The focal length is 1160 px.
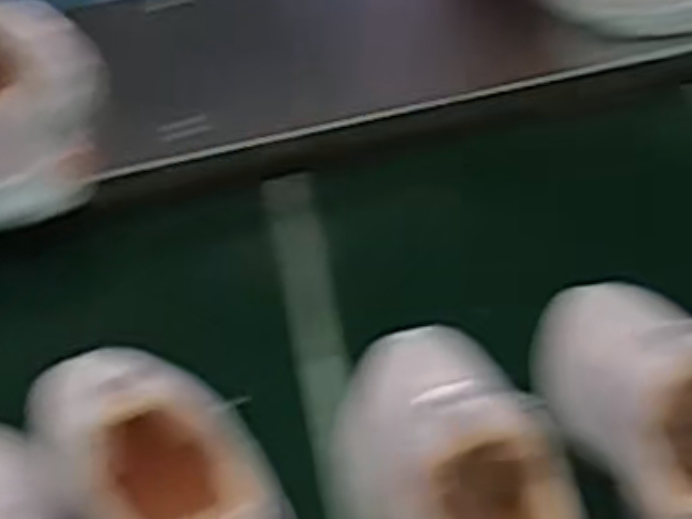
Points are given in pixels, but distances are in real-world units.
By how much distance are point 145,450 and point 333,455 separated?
0.123 metres

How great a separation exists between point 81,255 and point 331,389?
412mm

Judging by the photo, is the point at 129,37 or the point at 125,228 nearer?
the point at 125,228

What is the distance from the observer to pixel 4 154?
773 mm

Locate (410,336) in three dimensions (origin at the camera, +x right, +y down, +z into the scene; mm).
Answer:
(36, 43, 647)

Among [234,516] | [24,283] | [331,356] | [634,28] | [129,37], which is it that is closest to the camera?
[234,516]

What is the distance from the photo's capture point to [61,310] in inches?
39.71

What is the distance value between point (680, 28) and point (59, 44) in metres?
0.449

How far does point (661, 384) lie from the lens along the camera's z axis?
0.525 metres

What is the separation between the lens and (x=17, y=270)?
0.979m

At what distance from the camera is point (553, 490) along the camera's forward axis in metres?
0.537

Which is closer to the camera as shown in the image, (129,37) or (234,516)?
(234,516)

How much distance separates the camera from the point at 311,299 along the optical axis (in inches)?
28.82

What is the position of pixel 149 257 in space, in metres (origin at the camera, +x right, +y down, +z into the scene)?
(-0.174, -0.001, 1.066)

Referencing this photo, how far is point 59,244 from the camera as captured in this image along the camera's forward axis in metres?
1.019

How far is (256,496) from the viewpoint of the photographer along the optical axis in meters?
0.579

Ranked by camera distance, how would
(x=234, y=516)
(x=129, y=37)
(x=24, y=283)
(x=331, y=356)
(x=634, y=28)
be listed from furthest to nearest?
(x=129, y=37) > (x=24, y=283) > (x=634, y=28) > (x=331, y=356) > (x=234, y=516)

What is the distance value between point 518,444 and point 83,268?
0.587m

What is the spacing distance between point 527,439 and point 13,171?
1.336 ft

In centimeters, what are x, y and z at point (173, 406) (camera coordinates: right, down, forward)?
(-8.4, 7.3, 58.4)

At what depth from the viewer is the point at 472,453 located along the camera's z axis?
1.735 ft

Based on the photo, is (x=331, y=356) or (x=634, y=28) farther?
(x=634, y=28)

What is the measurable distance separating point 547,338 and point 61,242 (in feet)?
1.689
